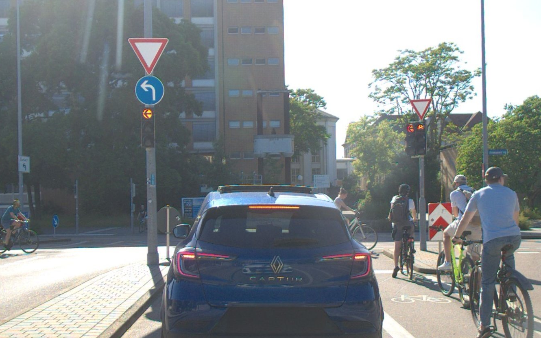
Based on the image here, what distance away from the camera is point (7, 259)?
1833 cm

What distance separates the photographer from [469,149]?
46.2 metres

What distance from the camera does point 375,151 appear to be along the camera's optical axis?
3010 inches

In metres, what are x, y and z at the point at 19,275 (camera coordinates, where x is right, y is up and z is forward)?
(-5.24, -2.11, 13.62)

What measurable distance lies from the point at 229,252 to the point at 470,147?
1739 inches

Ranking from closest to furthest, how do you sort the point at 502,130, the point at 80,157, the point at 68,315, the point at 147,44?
1. the point at 68,315
2. the point at 147,44
3. the point at 502,130
4. the point at 80,157

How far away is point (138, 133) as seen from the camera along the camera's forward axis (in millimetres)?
64548

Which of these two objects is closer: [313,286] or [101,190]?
[313,286]

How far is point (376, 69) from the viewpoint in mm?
69158

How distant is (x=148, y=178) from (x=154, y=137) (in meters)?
3.26

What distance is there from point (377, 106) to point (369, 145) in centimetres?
527

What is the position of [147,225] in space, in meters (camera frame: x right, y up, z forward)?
(-8.12, -3.60, 43.40)

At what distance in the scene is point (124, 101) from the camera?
169ft

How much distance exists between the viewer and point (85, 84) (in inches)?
1990

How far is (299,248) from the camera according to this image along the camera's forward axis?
489 centimetres

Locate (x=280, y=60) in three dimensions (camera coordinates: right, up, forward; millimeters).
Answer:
(1217, 12516, 80412)

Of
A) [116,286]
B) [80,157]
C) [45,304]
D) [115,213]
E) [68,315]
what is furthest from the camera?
[115,213]

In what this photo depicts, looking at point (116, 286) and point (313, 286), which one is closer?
point (313, 286)

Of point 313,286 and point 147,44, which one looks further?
point 147,44

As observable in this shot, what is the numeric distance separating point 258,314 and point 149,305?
4397mm

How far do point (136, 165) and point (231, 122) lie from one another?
26.8 m

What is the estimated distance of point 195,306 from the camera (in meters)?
4.85

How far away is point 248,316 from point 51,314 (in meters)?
4.01
